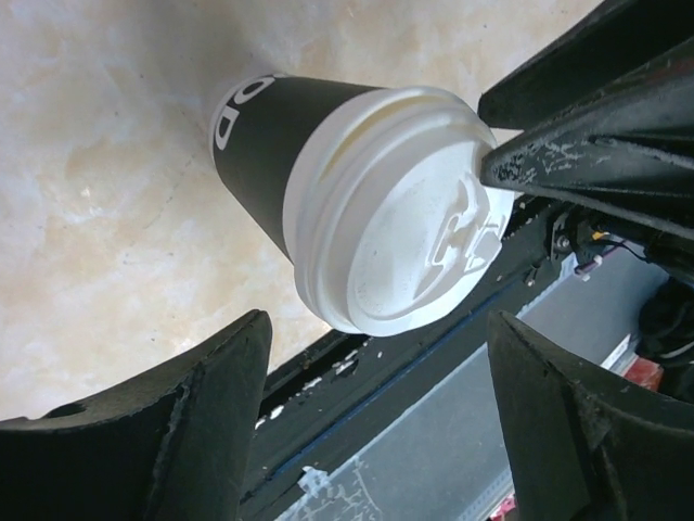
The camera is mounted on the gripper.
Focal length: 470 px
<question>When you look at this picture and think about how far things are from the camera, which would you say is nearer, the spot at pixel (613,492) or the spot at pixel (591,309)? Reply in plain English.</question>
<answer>Comparing the spot at pixel (613,492) and the spot at pixel (591,309), the smaller distance from the camera belongs to the spot at pixel (613,492).</answer>
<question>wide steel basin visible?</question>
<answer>No</answer>
